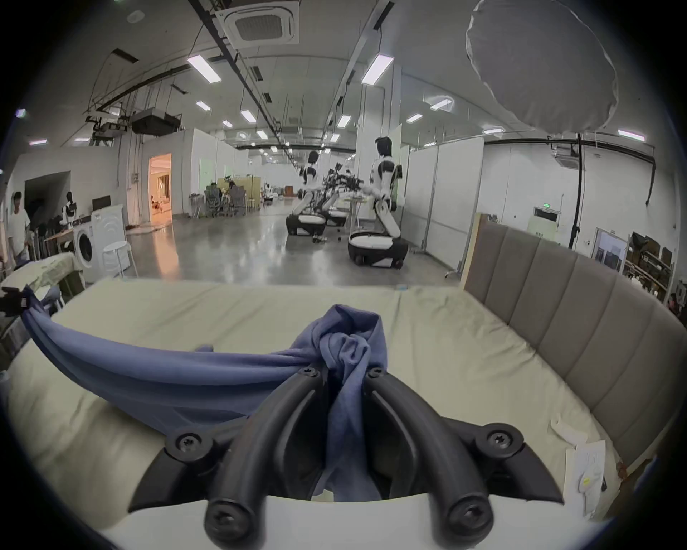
- Range to the spot at pixel x=270, y=306?
A. 0.63 meters
B. 0.32 meters
- A
- Tell me how far into the scene the spot at pixel x=202, y=269 sits, measured from the camera.
A. 0.99 meters
B. 2.10 meters
- B
- how far apart the spot at pixel x=292, y=328 and the spot at pixel x=174, y=197
A. 5.01 meters
B. 7.83 meters
C. 3.20 meters
D. 2.05 meters
- B
